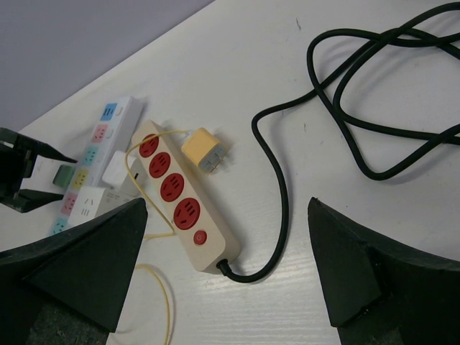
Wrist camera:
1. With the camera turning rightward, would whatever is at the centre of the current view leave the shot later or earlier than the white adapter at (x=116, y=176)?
later
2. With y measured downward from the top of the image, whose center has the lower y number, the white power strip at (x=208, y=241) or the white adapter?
the white adapter
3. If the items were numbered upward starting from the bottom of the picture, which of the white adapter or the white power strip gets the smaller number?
the white power strip
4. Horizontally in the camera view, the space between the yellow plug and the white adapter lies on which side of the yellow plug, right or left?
left
